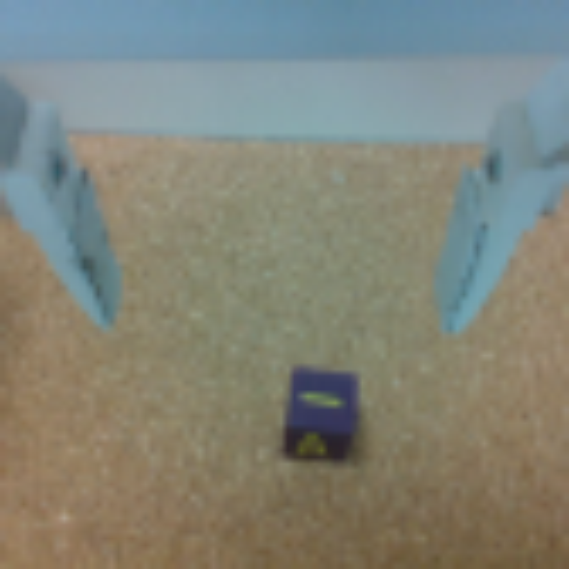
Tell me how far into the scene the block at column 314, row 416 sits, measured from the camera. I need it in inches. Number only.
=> 14.0
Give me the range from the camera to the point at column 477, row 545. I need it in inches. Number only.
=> 14.0
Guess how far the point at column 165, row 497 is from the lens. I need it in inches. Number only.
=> 14.2
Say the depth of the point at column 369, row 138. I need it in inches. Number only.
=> 20.6
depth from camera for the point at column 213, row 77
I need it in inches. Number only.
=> 19.1
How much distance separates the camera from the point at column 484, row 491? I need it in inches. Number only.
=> 14.7
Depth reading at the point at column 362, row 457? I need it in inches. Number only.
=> 15.0
